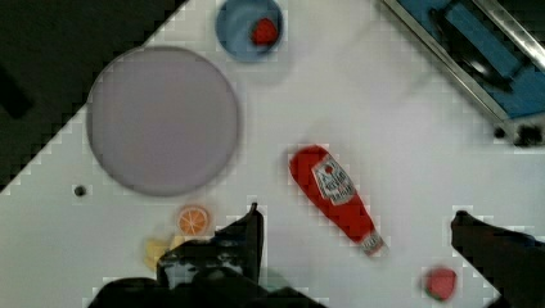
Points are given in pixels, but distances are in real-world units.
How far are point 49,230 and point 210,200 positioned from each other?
25.6cm

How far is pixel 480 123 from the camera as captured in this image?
63.4 cm

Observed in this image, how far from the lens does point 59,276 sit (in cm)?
63.0

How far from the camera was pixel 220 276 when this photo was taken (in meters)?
0.100

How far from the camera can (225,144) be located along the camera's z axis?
62.9 centimetres

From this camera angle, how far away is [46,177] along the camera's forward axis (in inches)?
24.66

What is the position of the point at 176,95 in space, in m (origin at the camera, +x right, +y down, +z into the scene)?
(-0.155, -0.085, 0.608)

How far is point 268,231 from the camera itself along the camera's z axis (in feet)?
2.076

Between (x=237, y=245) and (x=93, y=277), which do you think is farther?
(x=93, y=277)

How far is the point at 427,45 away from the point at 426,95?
7.9cm

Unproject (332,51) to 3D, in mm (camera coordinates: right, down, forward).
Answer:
(86, -158, 630)

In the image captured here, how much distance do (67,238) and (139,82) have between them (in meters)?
0.272

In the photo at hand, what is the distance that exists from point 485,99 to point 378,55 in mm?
183

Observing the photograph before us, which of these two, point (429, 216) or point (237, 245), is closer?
point (237, 245)

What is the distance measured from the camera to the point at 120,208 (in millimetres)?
630

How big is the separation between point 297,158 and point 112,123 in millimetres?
287

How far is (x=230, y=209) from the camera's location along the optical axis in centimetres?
63.5

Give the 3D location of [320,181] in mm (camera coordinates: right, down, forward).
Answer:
(66, 48, 615)

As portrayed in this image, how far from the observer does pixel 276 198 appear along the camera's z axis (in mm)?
632

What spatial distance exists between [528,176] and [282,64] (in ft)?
1.429

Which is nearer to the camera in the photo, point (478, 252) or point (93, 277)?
point (478, 252)
